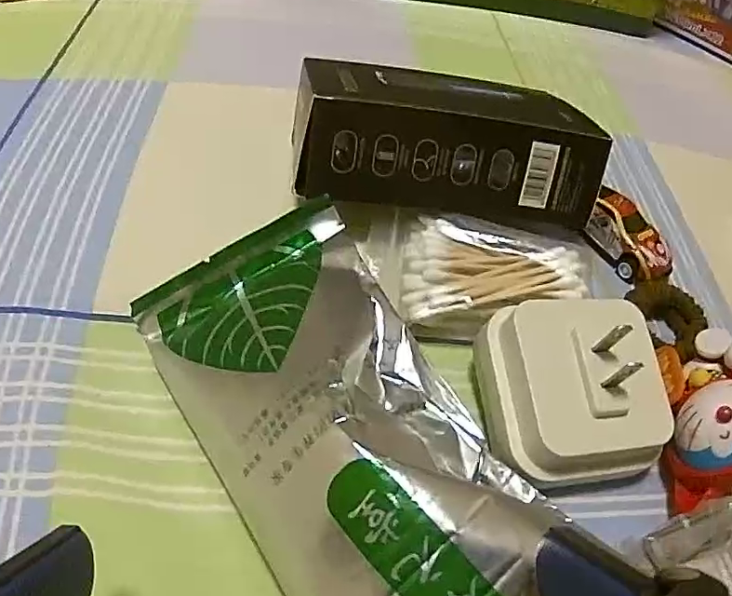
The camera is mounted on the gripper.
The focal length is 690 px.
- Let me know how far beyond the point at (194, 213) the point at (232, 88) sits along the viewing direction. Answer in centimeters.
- 7.5 centimeters
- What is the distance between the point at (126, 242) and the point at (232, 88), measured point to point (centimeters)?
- 13.4 centimeters
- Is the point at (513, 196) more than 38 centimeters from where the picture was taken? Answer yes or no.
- no
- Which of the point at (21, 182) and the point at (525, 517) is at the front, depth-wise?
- the point at (525, 517)
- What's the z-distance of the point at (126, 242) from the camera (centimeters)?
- 27.2 centimeters
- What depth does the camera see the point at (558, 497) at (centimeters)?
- 22.6 centimeters
